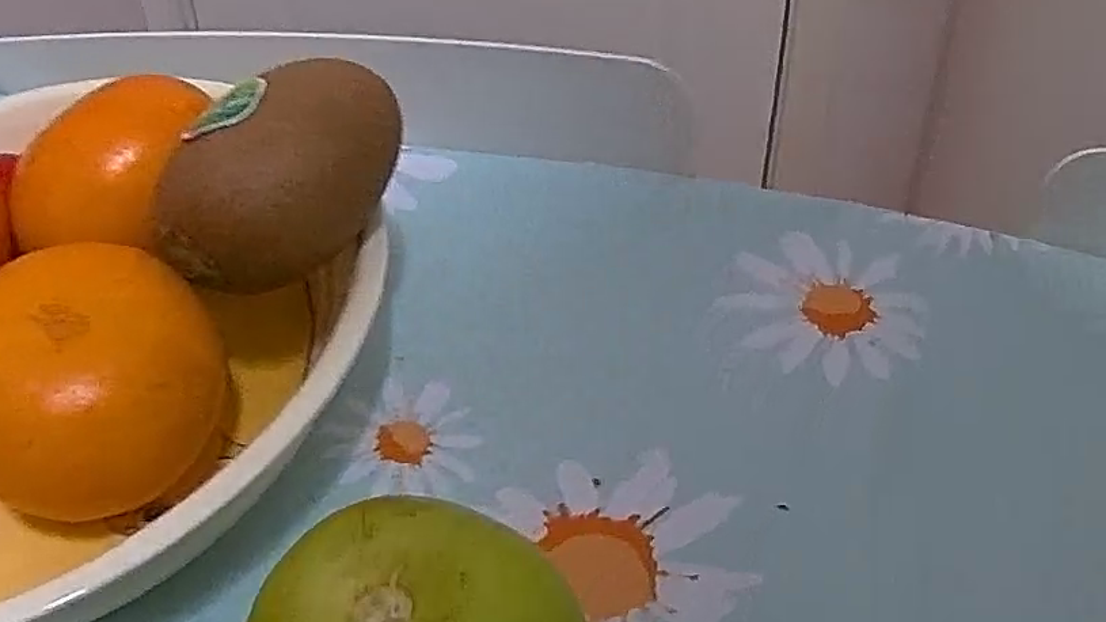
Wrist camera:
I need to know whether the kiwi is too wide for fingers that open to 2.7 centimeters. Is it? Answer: yes
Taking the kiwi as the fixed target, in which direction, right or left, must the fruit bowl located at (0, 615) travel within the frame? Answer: right
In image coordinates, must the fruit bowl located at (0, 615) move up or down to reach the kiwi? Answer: up
